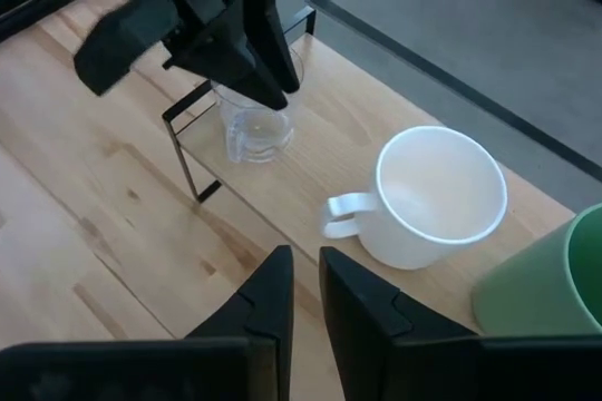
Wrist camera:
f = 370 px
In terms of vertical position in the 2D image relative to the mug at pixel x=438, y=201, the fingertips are further down.
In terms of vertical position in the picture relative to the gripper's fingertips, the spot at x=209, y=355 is further down.
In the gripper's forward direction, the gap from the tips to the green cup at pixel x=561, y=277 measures 6.1 cm.
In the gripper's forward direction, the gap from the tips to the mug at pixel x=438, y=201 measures 16.2 cm.
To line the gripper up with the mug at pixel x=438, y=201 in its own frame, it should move 10.9 cm to the right and 4.2 cm down.
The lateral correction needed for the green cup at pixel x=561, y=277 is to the right.
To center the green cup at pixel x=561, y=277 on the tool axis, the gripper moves 13.1 cm to the right and 4.5 cm down.
